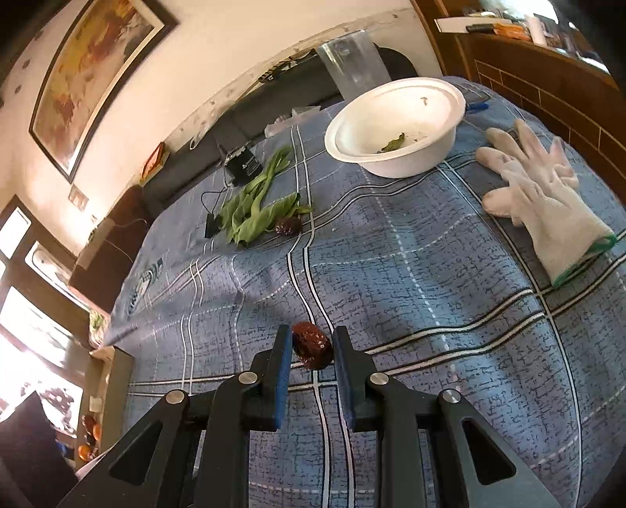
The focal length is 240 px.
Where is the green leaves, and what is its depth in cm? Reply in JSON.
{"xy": [254, 203], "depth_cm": 31.4}
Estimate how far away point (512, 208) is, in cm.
11.4
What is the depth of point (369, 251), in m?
0.17
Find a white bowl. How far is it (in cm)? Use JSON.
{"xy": [395, 126], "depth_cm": 22.7}
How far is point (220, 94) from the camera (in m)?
1.07
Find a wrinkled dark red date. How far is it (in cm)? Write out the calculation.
Location: (311, 350)
Edges: (297, 323), (326, 367)
Apparent size = √((326 - 297)² + (367 - 323)²) = 53 px
Actual size ≈ 2.9 cm
Depth = focal length · actual size / apparent size = 240 · 2.9 / 53 = 13.1 cm
